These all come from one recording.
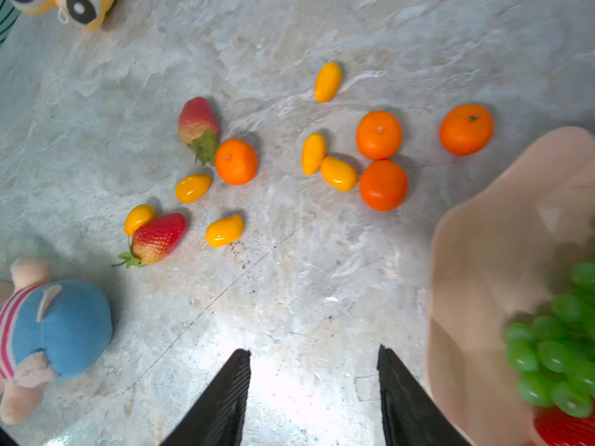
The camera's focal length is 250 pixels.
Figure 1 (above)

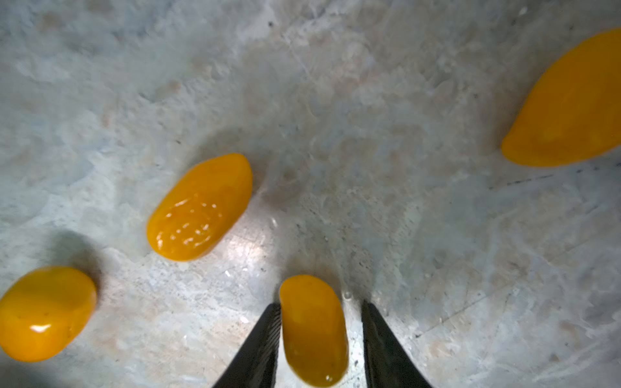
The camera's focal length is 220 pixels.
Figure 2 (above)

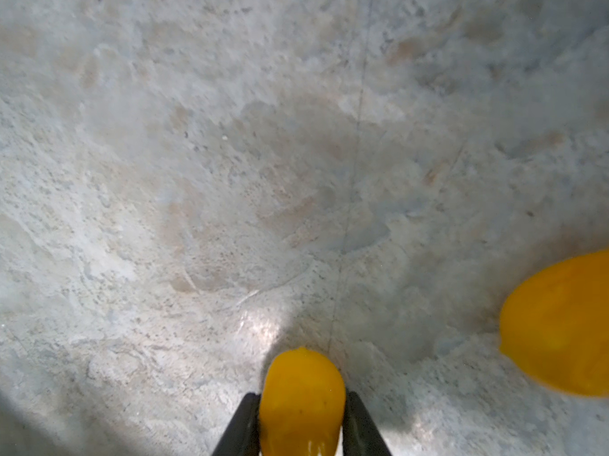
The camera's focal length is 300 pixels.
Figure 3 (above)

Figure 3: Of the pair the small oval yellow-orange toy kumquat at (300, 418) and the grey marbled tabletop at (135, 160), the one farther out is the grey marbled tabletop.
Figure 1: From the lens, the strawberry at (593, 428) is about 14.8 cm away.
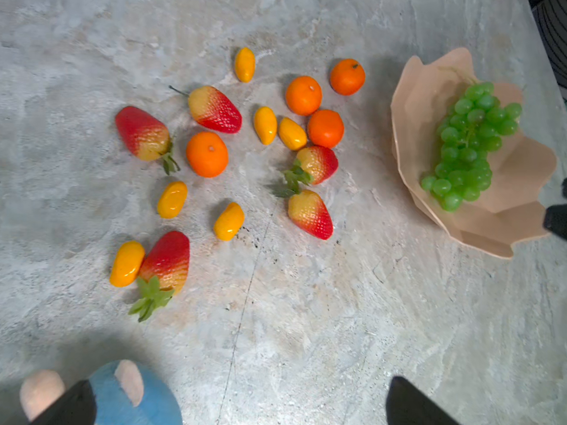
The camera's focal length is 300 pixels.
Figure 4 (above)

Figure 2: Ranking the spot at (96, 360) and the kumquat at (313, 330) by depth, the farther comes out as the spot at (96, 360).
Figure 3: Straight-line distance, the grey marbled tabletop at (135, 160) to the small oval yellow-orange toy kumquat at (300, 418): 8.7 cm.
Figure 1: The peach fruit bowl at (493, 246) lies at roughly 19.9 cm from the camera.
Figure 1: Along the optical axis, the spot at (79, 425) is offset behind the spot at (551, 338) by 10.2 cm.
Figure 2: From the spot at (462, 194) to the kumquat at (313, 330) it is 7.2 cm.
